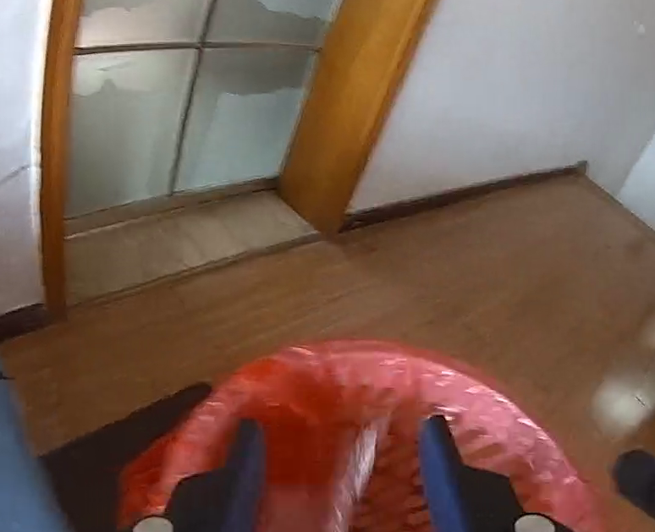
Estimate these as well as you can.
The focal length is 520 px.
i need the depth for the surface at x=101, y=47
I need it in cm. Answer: 110.2 cm.
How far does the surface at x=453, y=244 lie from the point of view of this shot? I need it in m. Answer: 2.089 m.
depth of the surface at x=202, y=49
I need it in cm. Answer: 131.3 cm.
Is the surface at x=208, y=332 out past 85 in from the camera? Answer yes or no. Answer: No.
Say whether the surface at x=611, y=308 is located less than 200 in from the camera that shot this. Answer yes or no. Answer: Yes.
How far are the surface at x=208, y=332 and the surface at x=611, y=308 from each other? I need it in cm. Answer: 187.6 cm.
